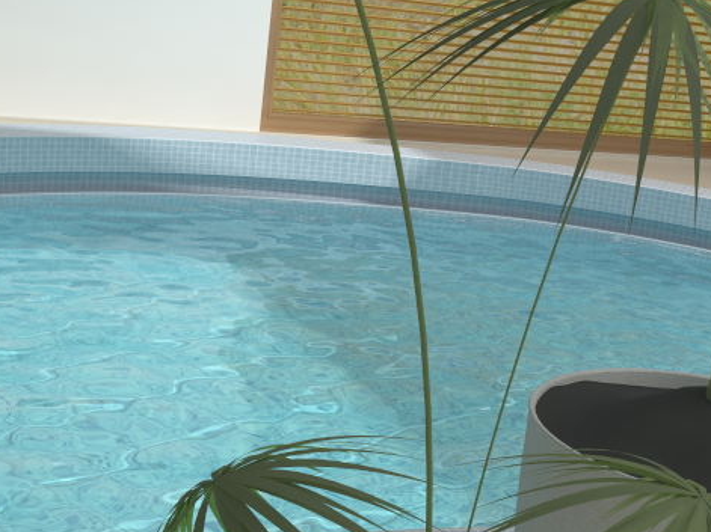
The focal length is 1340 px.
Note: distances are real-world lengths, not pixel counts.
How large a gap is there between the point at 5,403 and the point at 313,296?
200cm

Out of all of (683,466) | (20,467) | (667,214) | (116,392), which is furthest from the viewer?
(667,214)

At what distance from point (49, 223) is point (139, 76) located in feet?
6.13

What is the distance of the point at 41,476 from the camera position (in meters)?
3.98

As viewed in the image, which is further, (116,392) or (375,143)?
(375,143)

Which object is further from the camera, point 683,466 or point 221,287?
point 221,287

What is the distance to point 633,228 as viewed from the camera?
8545 millimetres

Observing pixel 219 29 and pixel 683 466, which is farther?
pixel 219 29

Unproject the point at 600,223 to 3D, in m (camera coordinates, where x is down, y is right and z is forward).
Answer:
(-0.27, 1.58, 8.60)

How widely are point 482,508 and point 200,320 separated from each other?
196 cm

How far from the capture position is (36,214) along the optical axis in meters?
7.17

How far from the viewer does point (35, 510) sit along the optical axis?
377cm

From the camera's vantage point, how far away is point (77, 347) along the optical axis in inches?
203

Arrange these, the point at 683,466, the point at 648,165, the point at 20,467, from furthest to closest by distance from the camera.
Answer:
1. the point at 648,165
2. the point at 20,467
3. the point at 683,466

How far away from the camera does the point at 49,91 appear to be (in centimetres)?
840

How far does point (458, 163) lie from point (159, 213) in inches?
78.3

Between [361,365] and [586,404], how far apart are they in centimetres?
296

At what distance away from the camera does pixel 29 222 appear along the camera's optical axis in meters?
6.98

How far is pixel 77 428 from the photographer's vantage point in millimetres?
4371

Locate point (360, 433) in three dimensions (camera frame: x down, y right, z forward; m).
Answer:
(0.58, 0.02, 4.60)

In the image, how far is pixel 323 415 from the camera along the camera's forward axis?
4735 millimetres

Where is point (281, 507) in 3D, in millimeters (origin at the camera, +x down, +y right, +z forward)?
(712, -217, 3953)

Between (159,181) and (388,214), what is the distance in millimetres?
1393
